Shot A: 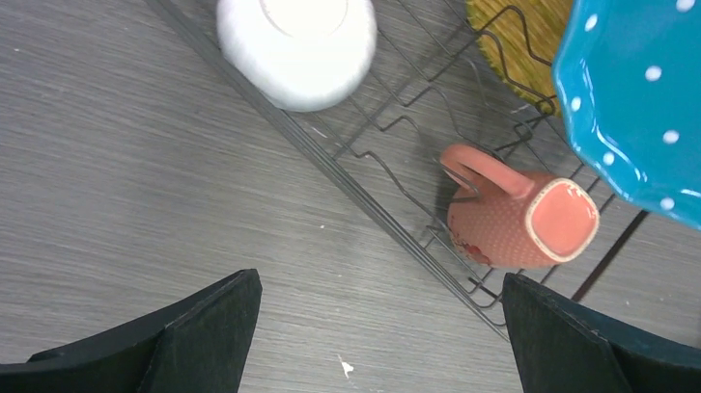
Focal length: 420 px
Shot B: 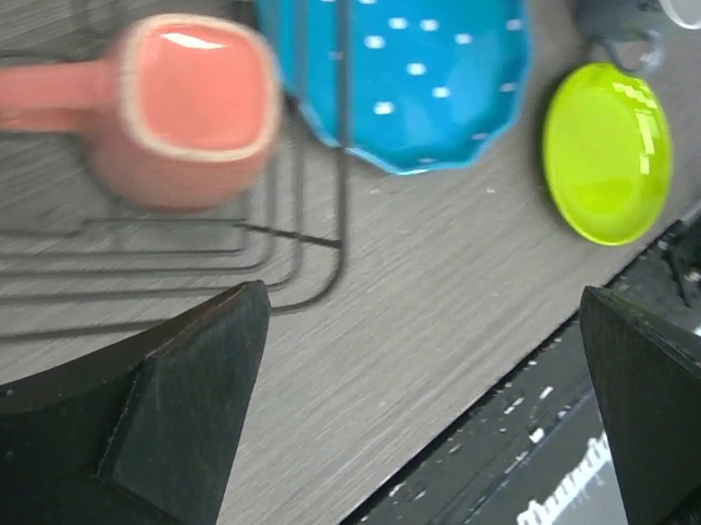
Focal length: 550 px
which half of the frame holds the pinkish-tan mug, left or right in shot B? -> left
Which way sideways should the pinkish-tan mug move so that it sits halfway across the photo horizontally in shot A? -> left
